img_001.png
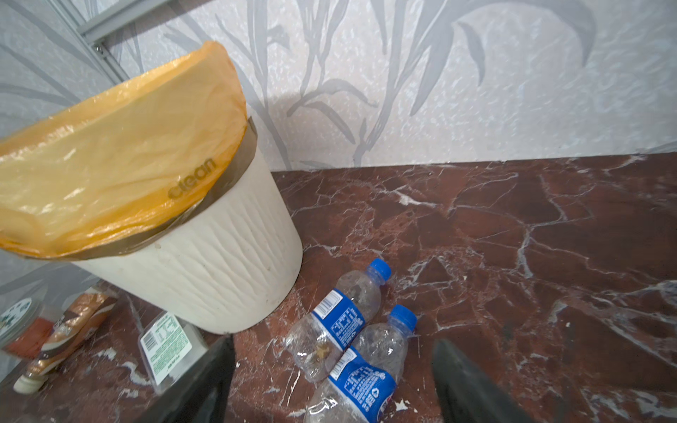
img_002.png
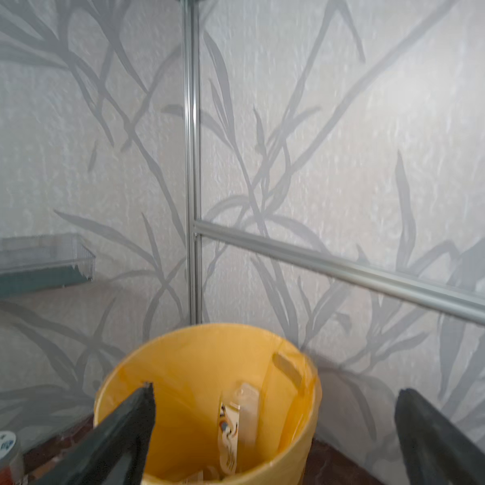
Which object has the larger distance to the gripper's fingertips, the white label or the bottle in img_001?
white label
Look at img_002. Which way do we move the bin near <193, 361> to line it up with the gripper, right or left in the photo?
right
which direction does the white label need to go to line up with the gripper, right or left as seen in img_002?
right
